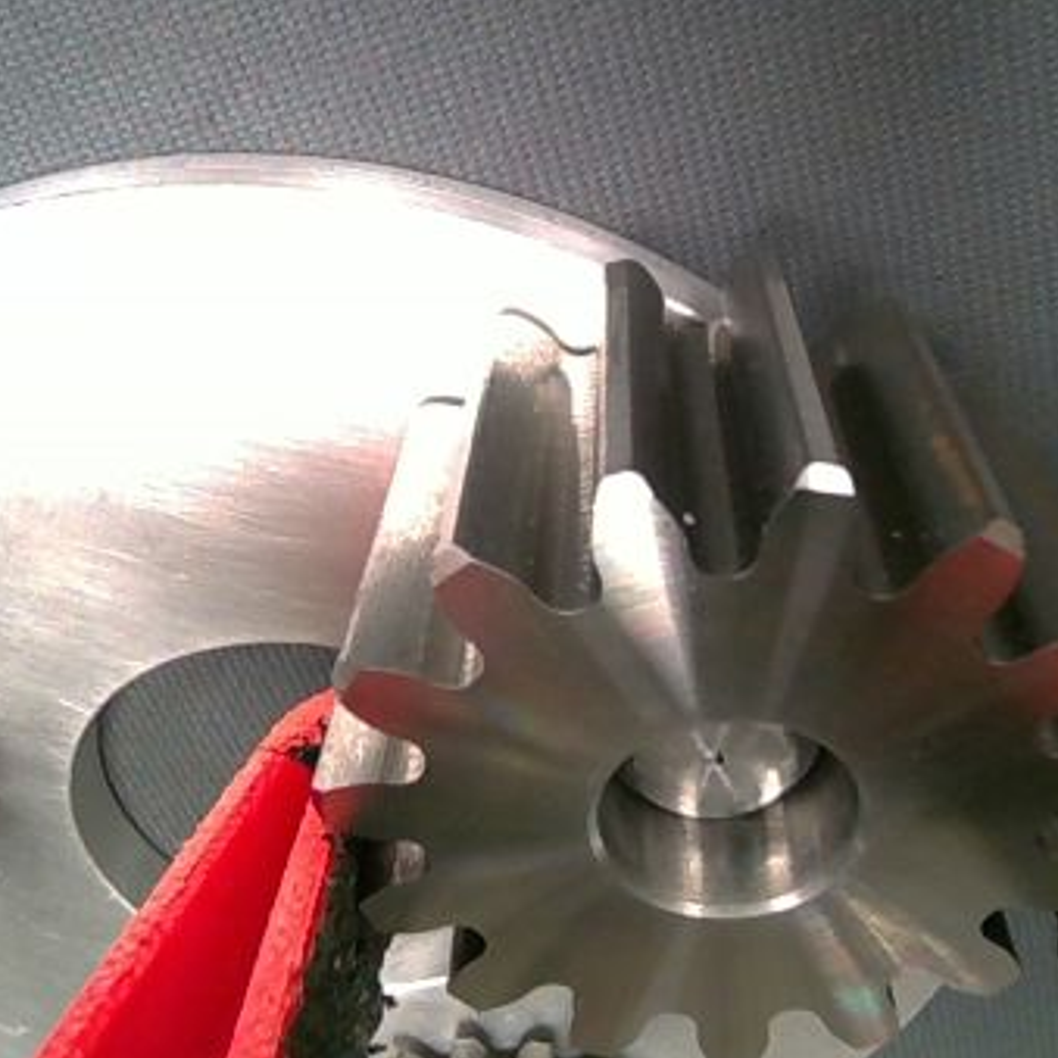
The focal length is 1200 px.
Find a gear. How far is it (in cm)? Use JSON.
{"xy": [725, 700], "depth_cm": 6.8}
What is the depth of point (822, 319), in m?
0.100
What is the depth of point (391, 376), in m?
0.095
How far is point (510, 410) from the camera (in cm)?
8.4
